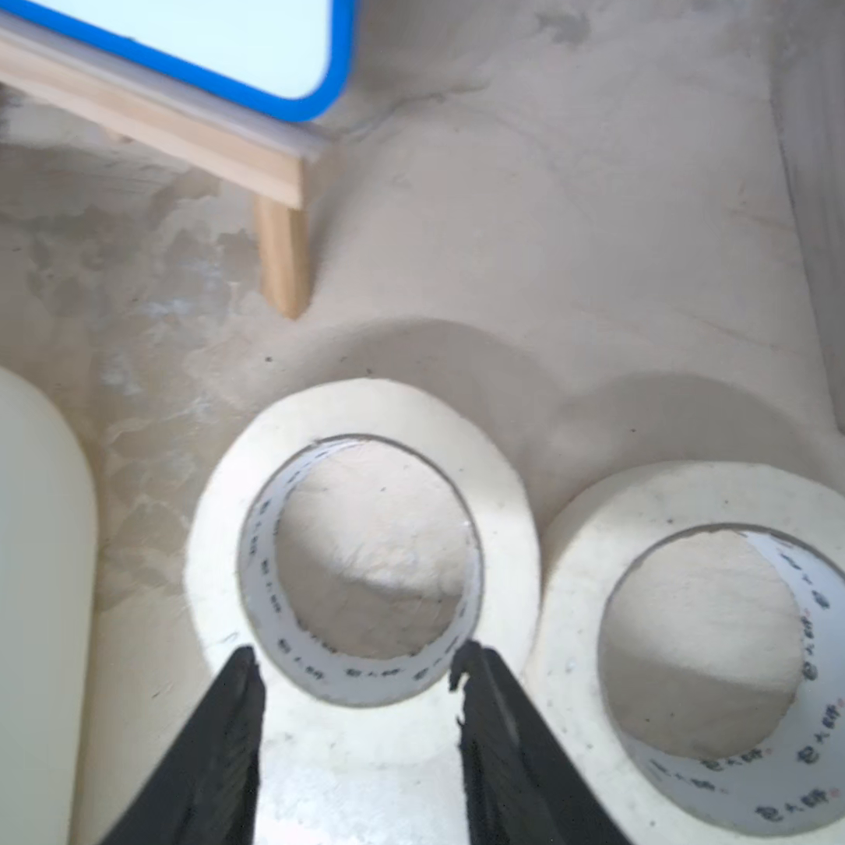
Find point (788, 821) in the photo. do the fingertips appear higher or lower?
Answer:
The fingertips are higher in the photo.
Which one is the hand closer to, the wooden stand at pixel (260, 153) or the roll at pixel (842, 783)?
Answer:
The wooden stand is nearer.
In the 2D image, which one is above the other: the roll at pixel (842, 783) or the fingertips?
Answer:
The fingertips appear above the roll at pixel (842, 783) in the 2D image.
